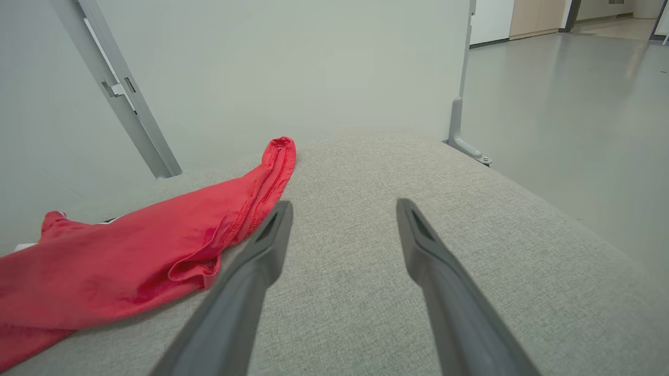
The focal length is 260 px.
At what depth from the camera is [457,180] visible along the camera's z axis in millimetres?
323

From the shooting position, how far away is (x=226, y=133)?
72.0cm

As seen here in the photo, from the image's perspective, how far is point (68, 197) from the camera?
667 mm

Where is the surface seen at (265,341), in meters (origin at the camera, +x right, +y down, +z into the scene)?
(-0.051, 0.114, 0.190)

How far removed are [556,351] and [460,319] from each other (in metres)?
0.167

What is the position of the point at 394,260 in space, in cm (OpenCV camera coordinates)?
(5.4, 6.6, 23.4)

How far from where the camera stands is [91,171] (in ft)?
2.162

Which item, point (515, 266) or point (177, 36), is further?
point (177, 36)

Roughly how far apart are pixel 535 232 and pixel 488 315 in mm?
233

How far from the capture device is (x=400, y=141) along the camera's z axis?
1.441 ft

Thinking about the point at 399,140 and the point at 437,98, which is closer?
the point at 399,140

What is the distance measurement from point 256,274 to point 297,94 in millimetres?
722

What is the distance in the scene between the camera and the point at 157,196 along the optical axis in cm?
37.7

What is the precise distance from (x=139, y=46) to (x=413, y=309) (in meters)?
0.746

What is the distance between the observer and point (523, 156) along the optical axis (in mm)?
1280

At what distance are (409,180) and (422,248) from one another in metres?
0.263

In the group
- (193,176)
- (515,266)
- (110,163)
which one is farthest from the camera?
(110,163)

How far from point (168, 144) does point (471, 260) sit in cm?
75.5

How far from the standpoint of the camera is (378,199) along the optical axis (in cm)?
30.8

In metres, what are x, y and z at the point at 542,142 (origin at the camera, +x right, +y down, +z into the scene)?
(1.050, -0.228, 1.282)

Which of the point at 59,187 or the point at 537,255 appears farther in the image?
the point at 59,187

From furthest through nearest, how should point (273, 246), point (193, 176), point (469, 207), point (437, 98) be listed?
point (437, 98), point (193, 176), point (469, 207), point (273, 246)

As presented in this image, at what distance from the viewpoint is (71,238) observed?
0.713 feet
